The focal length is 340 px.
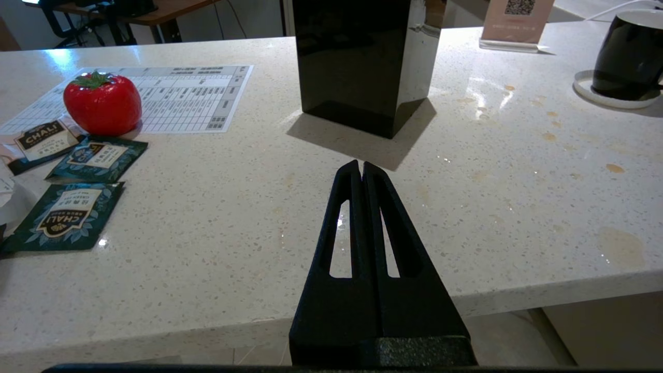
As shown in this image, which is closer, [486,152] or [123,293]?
[123,293]

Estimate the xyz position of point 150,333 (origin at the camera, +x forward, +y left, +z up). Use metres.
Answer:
(0.233, 0.122, -0.098)

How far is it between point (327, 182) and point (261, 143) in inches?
4.14

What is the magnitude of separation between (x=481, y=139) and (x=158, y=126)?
1.324 feet

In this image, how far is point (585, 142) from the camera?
40.1cm

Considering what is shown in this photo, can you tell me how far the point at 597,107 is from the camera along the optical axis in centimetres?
46.4

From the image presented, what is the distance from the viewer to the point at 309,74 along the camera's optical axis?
1.346ft

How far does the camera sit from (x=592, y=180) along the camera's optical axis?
0.351 meters

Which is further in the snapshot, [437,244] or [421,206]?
[421,206]

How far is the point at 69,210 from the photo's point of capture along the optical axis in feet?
1.034

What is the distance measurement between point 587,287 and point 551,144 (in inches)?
7.61

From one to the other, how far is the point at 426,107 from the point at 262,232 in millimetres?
300

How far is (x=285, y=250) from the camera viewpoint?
11.17 inches

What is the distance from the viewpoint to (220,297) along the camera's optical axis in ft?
0.826

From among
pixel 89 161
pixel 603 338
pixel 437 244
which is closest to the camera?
pixel 437 244

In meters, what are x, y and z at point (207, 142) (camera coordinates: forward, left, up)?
(0.403, 0.143, 0.058)

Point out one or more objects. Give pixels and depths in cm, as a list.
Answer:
- printed sheet (171, 96): 49.3 cm
- cup (629, 57): 43.9 cm

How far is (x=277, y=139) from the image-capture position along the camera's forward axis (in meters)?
0.408
